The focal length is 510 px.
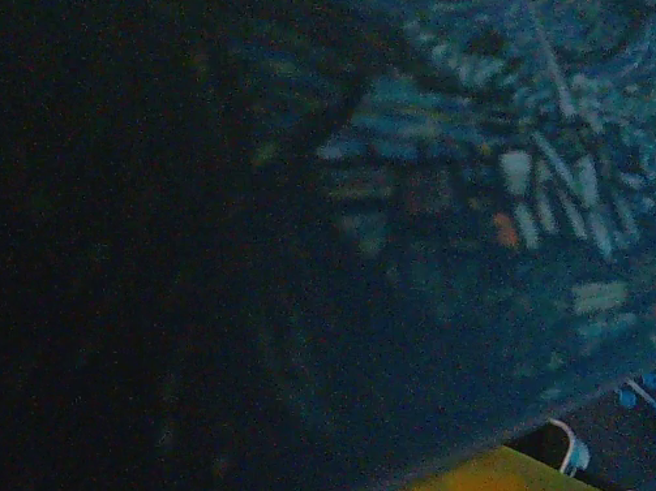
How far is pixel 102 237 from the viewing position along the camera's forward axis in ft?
0.147

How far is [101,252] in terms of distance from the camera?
0.045 metres

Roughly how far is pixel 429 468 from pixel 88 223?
0.041 metres

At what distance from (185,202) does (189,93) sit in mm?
12

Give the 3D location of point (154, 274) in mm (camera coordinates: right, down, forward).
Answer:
(-16, 3, 46)

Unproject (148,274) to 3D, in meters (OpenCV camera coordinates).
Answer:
(-0.016, 0.003, 0.045)

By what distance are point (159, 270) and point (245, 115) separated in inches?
0.75

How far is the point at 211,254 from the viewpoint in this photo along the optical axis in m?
0.048

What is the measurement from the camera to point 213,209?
50mm

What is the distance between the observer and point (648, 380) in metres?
0.642

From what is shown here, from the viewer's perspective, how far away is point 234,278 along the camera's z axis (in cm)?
4.9

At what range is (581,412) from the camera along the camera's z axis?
0.669 m

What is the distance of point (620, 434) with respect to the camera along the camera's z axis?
0.636 metres

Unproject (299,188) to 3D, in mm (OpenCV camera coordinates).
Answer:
(-3, -6, 54)

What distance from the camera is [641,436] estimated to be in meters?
0.624
